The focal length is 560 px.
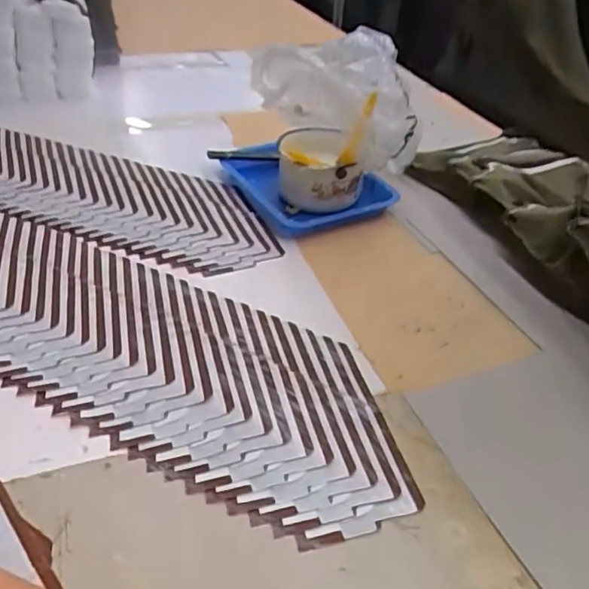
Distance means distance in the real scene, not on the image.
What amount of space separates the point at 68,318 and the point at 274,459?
0.329m

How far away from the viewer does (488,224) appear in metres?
0.903

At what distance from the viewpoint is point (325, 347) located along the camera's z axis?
0.671 m

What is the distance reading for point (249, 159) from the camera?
3.340ft

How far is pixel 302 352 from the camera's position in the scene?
2.163 ft

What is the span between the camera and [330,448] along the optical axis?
554mm

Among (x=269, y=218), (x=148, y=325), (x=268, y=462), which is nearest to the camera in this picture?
(x=268, y=462)

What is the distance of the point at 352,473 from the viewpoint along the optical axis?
535mm

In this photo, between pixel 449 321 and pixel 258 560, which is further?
pixel 449 321

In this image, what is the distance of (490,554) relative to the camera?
47.6cm

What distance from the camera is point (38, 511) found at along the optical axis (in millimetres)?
495

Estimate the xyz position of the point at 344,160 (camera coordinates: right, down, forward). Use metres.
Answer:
(0.073, -0.194, 0.814)

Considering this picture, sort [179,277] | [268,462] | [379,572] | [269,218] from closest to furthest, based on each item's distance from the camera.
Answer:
1. [379,572]
2. [268,462]
3. [179,277]
4. [269,218]

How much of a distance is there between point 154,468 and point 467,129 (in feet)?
3.142

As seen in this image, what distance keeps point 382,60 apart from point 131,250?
1.460ft

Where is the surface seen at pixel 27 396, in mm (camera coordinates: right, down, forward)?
(-287, 110, 601)

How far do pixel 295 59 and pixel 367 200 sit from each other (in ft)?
0.788

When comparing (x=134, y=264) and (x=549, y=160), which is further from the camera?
(x=549, y=160)

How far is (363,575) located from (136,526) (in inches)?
7.87

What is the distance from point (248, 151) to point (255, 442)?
0.613 meters

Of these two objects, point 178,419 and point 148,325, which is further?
point 148,325

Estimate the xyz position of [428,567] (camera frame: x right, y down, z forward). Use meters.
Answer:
(0.113, 0.230, 0.471)

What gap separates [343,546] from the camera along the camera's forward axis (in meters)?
0.483
